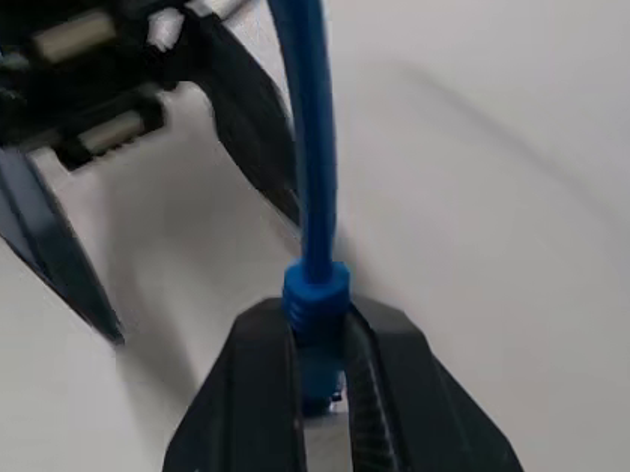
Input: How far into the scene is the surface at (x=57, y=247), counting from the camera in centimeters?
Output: The depth is 13.7 cm.
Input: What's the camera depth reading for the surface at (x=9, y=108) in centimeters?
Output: Approximately 15.2 cm.
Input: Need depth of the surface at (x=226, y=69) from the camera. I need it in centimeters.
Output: The surface at (x=226, y=69) sits about 15.5 cm away.
